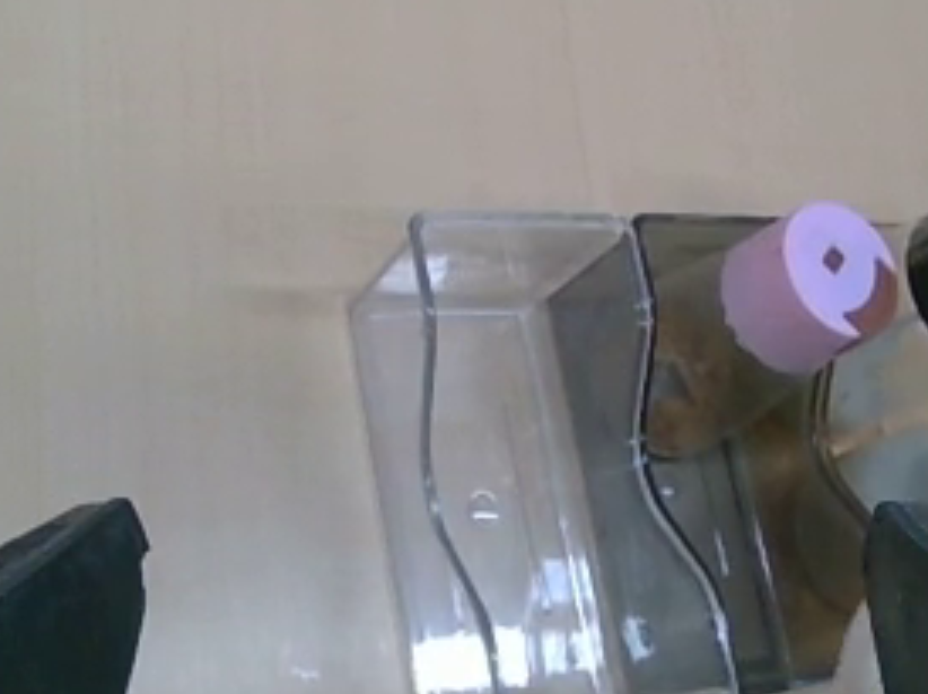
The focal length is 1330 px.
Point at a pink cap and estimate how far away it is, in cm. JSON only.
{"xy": [811, 279], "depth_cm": 40.6}
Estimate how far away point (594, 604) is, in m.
0.461
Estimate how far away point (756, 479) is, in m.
0.510
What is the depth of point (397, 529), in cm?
43.4
